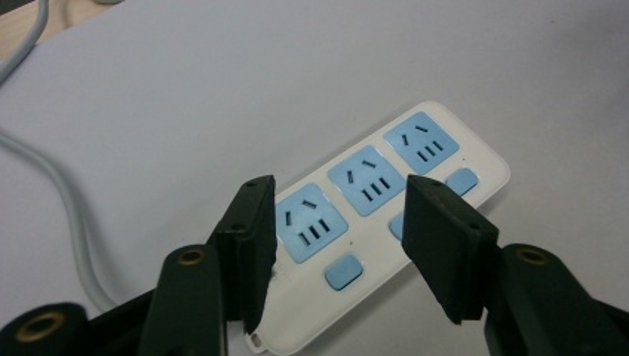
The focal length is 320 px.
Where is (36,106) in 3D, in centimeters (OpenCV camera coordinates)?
(-21.2, -5.5, 24.4)

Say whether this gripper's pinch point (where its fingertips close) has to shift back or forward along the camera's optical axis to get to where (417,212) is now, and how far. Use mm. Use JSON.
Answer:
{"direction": "back", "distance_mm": 18}

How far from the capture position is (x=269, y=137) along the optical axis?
0.762 ft

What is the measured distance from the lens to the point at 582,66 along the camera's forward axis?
0.870 feet

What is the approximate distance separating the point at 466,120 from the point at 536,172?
0.059 meters

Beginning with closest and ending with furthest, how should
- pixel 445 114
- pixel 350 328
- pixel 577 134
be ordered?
pixel 350 328 → pixel 445 114 → pixel 577 134

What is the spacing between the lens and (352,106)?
0.803 feet

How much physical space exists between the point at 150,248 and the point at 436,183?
0.573 ft

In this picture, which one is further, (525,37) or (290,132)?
(525,37)

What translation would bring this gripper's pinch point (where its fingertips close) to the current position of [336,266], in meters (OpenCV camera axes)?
(0.001, 0.038, 0.049)

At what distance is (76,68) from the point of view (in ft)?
0.857

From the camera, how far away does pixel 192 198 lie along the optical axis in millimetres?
211

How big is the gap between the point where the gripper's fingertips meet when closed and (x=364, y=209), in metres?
0.066

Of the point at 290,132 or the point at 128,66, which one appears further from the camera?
the point at 128,66

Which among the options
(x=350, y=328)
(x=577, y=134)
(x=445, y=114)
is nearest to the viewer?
(x=350, y=328)

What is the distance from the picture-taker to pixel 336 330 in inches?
6.97

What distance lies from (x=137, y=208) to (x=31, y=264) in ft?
0.216

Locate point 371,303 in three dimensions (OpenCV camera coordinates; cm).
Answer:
(3.4, 7.2, 18.3)

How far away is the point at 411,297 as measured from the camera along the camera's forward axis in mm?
184

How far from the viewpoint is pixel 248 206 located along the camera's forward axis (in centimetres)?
8.5

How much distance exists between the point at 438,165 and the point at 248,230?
0.475 ft

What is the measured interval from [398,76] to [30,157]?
10.93 inches

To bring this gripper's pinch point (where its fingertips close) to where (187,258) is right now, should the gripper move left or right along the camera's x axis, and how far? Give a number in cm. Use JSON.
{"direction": "left", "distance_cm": 3.9}

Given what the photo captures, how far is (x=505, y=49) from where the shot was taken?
27.4 centimetres

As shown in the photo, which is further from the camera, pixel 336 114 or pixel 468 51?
pixel 468 51

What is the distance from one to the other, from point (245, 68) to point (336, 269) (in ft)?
0.595

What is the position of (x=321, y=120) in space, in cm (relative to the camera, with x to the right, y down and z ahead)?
(0.6, -4.2, 23.9)
